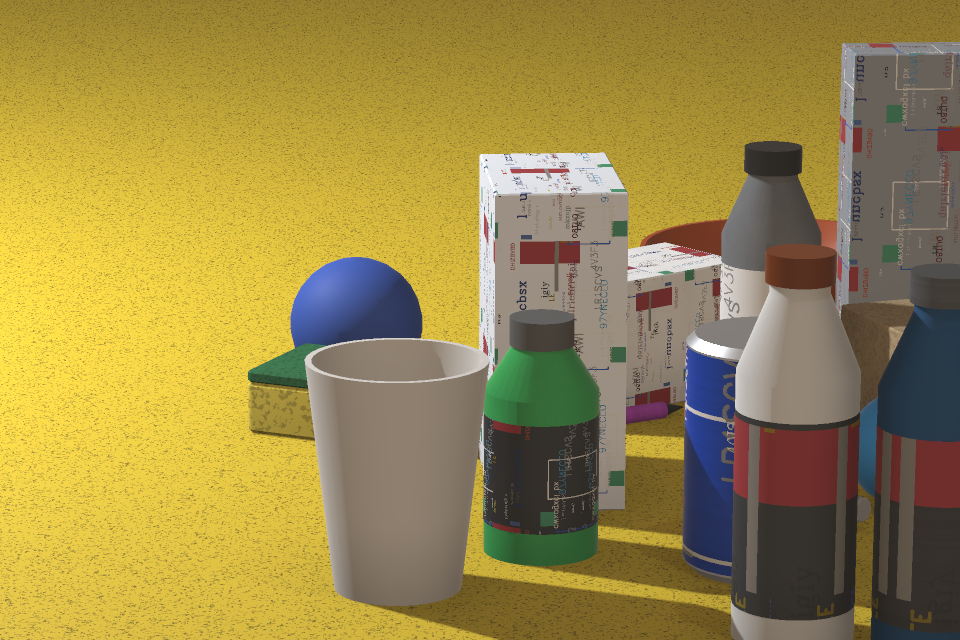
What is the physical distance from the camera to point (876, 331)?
72.16 inches

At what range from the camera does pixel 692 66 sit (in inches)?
117.86

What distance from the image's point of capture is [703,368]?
1.59 meters

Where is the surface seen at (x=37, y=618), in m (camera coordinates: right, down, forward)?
(-0.194, 0.131, 1.556)

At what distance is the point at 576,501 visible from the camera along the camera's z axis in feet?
5.35

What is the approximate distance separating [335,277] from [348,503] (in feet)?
1.20

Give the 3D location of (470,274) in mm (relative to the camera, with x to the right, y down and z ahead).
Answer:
(-6, -29, 2221)

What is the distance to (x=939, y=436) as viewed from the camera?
1473 millimetres

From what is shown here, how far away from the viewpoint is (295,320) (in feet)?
6.31

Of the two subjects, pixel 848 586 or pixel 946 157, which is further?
pixel 946 157

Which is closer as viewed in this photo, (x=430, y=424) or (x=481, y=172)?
(x=430, y=424)

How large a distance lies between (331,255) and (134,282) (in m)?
0.14

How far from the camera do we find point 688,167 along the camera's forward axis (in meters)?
2.56

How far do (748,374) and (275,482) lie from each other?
349 mm

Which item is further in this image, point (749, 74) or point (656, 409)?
point (749, 74)

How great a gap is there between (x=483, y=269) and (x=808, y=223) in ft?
0.60

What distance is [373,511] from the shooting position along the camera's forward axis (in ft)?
5.12
